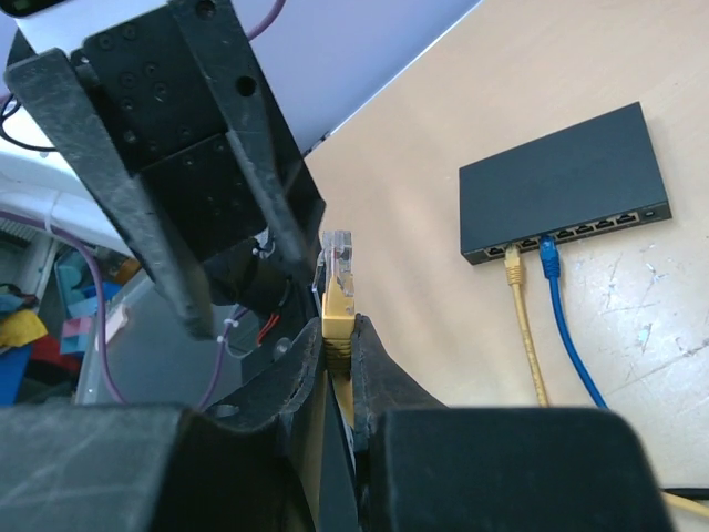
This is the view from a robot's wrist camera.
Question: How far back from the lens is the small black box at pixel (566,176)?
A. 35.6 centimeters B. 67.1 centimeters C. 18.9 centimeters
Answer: A.

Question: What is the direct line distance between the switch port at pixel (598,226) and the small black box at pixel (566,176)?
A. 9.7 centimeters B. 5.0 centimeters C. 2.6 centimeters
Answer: B.

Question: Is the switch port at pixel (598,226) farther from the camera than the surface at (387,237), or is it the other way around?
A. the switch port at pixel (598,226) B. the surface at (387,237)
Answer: B.

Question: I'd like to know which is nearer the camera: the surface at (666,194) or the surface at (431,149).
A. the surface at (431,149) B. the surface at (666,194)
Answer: B.

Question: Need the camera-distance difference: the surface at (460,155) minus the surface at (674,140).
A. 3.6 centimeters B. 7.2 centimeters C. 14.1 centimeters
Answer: C.

